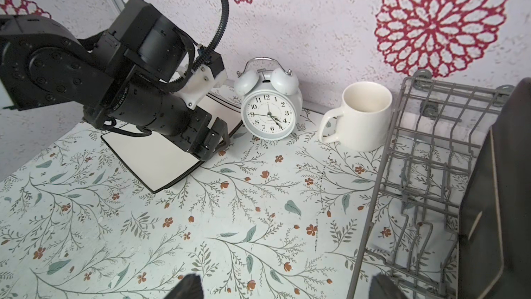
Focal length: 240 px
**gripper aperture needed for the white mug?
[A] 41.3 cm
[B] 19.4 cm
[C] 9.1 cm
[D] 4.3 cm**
C

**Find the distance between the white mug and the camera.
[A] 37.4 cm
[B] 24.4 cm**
A

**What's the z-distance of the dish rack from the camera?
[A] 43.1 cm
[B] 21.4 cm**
A

